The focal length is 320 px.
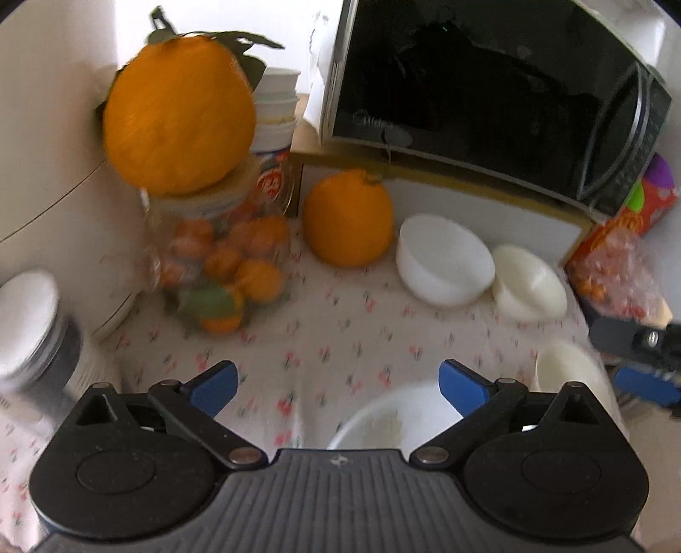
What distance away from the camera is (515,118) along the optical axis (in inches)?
10.27

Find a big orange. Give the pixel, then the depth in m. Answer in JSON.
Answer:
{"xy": [178, 114], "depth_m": 0.121}

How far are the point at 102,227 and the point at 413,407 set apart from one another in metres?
0.254

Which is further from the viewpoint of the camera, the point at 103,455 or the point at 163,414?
the point at 163,414

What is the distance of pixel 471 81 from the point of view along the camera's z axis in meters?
0.235

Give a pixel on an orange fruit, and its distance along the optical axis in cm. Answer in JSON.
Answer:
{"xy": [347, 217], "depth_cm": 28.4}

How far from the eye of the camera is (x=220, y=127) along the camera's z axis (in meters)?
0.140

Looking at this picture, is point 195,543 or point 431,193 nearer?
point 195,543

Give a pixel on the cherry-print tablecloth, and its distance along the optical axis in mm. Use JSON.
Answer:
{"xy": [340, 323], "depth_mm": 285}

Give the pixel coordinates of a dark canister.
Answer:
(33, 332)

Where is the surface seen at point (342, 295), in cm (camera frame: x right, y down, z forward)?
(0.4, 0.5, 30.6)

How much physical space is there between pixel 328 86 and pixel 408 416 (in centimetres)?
28.7

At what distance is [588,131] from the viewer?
25.8cm

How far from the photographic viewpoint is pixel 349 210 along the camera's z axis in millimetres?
283

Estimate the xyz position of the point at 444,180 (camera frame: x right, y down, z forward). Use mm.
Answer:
(133, -137, 365)

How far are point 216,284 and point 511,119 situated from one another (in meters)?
0.327

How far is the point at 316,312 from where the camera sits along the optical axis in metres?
0.286

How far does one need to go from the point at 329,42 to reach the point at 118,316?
0.309m

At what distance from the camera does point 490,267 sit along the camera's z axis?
0.310m

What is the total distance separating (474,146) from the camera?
28.8 cm
